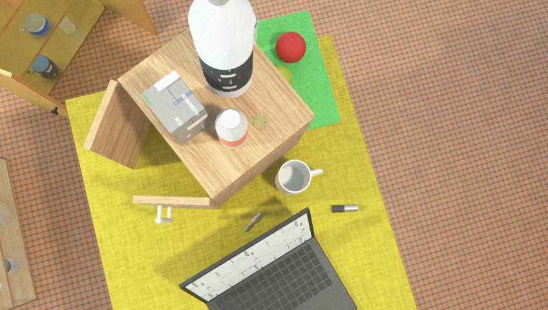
camera range to the battery @ (344, 208): 43 inches
the laptop @ (273, 274) depth from viewpoint: 42 inches
the mug @ (295, 177) camera range: 43 inches
point (312, 252)/the bottle @ (231, 128) farther from lens: point (312, 252)
point (51, 130) depth (from camera): 79 inches
